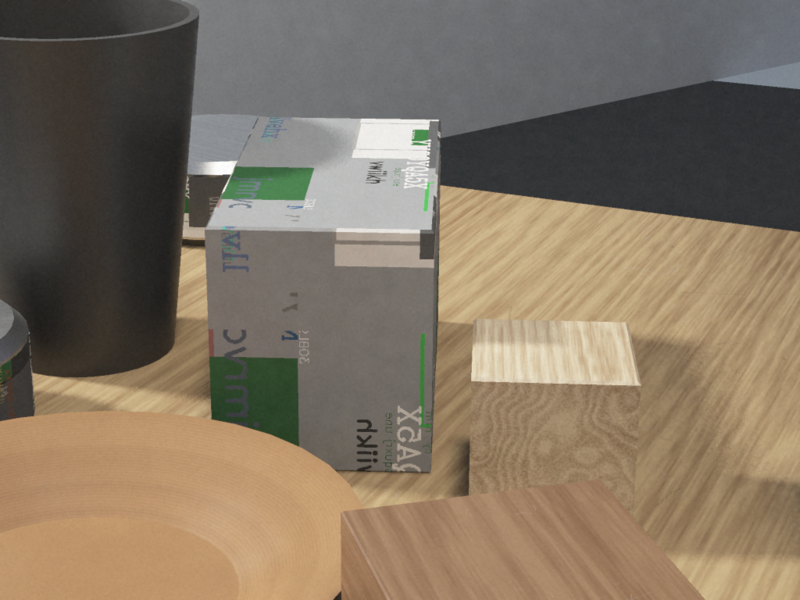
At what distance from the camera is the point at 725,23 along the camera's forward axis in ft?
16.542

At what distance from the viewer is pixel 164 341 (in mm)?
566

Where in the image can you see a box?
(330,289)

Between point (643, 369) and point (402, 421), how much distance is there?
11.3 centimetres

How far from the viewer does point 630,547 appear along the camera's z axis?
0.355 meters

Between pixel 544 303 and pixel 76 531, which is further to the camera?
pixel 544 303

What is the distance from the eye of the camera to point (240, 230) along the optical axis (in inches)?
18.22

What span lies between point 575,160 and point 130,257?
374.6 centimetres

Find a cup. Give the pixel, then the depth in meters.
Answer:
(94, 176), 0.522 meters

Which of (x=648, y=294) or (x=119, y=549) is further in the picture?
(x=648, y=294)

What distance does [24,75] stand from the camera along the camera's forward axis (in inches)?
19.90

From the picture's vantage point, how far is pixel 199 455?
46.2cm

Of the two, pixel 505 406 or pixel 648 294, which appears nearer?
pixel 505 406

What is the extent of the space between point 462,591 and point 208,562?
11.1 cm

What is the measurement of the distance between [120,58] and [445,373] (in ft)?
0.481

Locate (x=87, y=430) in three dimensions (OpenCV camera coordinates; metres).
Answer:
(-0.087, 0.036, 0.469)

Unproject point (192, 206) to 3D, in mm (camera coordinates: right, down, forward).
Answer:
(-82, -37, 668)

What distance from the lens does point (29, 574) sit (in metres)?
0.423

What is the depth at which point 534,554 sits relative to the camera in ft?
1.154
